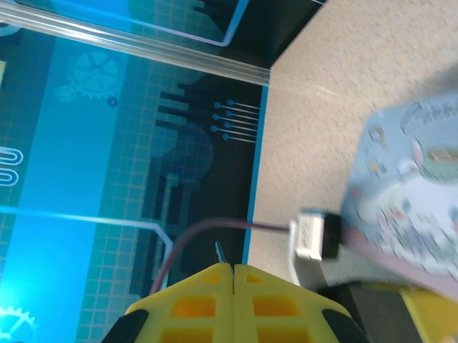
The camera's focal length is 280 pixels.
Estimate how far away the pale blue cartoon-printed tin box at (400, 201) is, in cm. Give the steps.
True size ≈ 12.8 cm
Endpoints: (400, 106), (400, 273)
Size in pixels = 273 - 106 = 167 px
Distance from the camera = focal length * true size / size in pixels = 280 * 12.8 / 167 = 21.5 cm
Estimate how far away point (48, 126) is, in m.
0.732
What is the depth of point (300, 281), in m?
0.216
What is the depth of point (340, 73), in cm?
45.7
